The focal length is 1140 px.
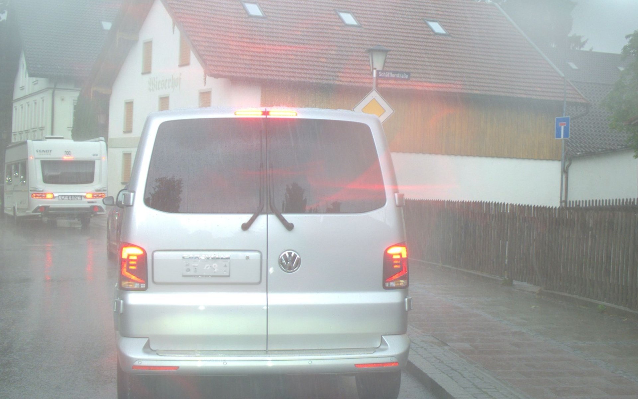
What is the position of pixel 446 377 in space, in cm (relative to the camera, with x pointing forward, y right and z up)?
(670, 76, -106)

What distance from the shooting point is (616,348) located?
388 inches

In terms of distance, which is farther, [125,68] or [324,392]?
[125,68]

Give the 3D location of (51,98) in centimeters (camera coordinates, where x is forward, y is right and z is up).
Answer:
(6442, -1504, 544)

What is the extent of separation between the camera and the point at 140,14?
44.9 metres

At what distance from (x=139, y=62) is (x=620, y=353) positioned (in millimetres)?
39260

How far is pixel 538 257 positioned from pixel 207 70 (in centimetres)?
2752

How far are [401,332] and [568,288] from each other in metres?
7.12

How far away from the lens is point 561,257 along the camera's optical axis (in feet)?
44.7

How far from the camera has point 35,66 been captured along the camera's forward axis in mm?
70828

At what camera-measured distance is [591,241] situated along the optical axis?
12803 mm

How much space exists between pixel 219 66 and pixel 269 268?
31366mm

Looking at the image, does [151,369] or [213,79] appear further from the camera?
[213,79]

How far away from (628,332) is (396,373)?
500cm

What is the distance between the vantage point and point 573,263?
1334 cm

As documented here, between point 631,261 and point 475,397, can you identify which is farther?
point 631,261

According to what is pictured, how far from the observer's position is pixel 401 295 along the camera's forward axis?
676 cm

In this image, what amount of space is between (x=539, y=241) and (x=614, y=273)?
238cm

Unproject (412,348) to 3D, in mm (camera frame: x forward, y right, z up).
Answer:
(6682, 564, -891)

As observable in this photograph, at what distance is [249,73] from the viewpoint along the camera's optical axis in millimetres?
37639

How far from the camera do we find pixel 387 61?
4110 cm

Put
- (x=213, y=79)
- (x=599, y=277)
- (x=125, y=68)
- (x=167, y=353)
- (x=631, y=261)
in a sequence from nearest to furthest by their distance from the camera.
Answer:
(x=167, y=353)
(x=631, y=261)
(x=599, y=277)
(x=213, y=79)
(x=125, y=68)

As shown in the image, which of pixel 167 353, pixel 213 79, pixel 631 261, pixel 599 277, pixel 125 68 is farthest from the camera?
pixel 125 68
